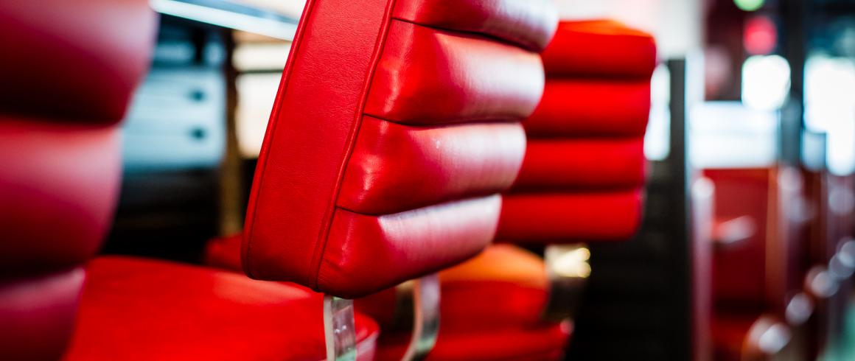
**Question:** Which of point 13,113 and the quilted leather cushion at 584,138 is the camera farther from?
**Answer:** The quilted leather cushion at 584,138.

**Question:** Which of point 554,290 and point 362,12 is the camera farther from?
**Answer:** Point 554,290.

**Question:** How much distance separates the camera from point 430,241 (m)?
**Answer:** 1.32 meters.

**Question:** Give the 3D distance separating the quilted leather cushion at 584,138 and point 430,241. Report lengths in m.
**Answer:** 0.55 meters.

